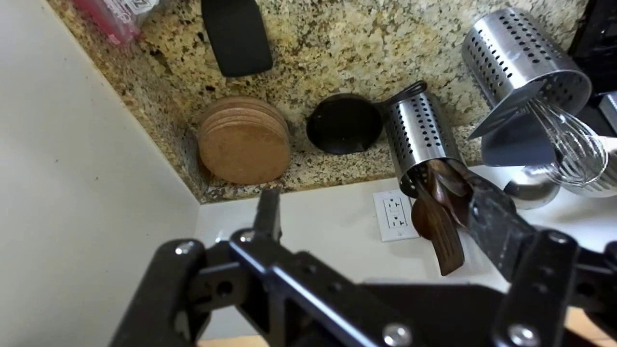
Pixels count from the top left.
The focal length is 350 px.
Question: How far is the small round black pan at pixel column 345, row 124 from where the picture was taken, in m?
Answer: 0.73 m

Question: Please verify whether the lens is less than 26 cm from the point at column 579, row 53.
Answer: No

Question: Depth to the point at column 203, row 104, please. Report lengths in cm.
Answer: 71 cm

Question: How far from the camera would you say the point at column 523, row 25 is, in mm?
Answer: 544 mm

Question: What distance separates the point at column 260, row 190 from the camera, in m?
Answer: 0.78 m

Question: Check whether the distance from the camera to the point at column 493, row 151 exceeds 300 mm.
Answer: Yes

